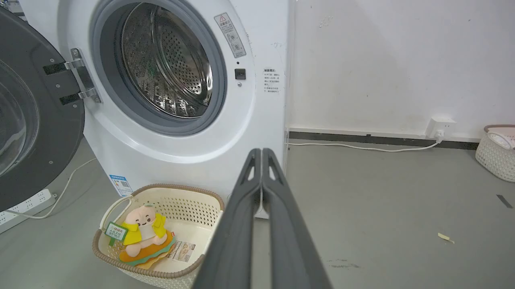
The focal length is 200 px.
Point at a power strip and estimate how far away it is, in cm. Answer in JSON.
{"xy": [42, 200], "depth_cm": 74.6}
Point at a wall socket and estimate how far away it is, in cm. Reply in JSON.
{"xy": [440, 123], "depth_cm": 83.5}
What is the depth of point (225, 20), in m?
0.360
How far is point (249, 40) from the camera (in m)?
0.352
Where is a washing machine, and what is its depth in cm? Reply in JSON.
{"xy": [154, 74], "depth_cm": 54.1}
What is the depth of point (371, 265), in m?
0.524
